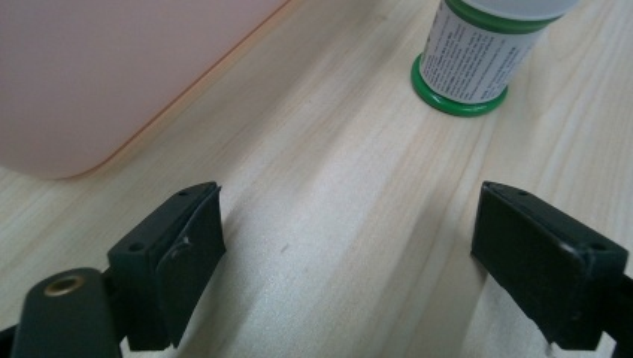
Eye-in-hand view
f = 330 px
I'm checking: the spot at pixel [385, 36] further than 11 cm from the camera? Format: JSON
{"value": true}
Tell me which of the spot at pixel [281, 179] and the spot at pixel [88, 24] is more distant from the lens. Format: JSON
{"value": "spot at pixel [281, 179]"}
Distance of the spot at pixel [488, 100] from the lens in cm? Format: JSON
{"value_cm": 13}
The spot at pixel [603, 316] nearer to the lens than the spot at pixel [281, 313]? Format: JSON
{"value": true}
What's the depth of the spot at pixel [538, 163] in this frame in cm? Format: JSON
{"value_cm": 12}
